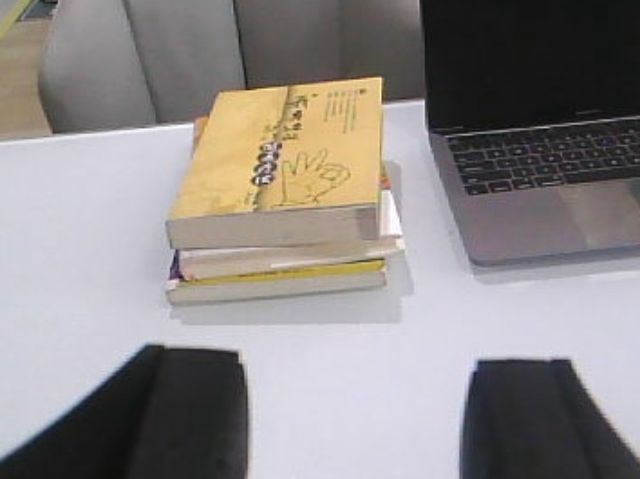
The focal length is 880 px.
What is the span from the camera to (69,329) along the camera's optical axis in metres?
0.616

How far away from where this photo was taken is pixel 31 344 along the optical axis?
1.991ft

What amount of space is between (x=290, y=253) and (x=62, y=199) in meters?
0.255

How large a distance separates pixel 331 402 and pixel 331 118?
25.7cm

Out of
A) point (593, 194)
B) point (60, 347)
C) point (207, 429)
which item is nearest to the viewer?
point (207, 429)

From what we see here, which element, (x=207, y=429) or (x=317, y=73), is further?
(x=317, y=73)

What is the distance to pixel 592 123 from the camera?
776 mm

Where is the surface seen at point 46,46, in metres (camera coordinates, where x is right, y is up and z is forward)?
(-0.305, 0.217, 1.005)

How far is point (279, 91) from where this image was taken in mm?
759

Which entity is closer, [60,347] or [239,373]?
[239,373]

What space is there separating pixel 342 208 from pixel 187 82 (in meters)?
0.572

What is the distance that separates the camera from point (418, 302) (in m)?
0.603

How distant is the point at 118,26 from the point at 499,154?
525 millimetres

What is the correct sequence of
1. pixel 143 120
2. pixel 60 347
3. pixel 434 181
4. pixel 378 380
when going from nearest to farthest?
pixel 378 380 → pixel 60 347 → pixel 434 181 → pixel 143 120

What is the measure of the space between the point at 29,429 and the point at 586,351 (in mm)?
339

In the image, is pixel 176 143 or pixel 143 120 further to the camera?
pixel 143 120

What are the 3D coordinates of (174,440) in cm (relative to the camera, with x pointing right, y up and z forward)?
(-1.5, -2.1, 9.5)

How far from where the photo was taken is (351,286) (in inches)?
24.36

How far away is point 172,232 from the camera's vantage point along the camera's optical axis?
60.8 centimetres

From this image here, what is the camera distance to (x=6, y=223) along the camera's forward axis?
0.744 metres

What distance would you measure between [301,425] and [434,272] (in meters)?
0.169

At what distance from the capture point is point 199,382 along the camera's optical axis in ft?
0.350

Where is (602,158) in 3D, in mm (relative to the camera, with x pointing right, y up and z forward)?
(234, 67, 722)
